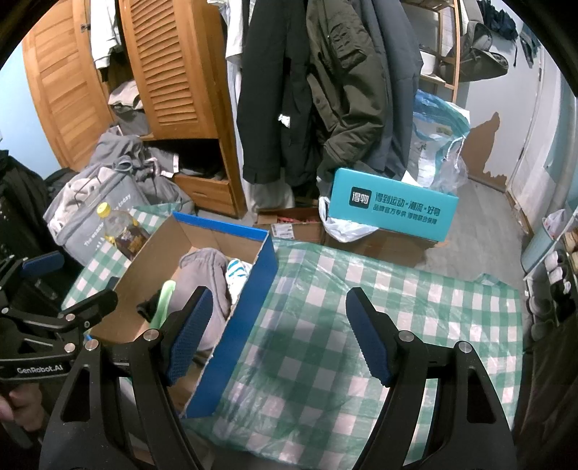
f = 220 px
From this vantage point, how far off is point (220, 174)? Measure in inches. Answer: 45.6 inches.
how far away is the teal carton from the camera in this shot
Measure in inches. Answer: 20.1 inches, roughly.
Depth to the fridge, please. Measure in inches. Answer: I can't find the fridge in this picture.
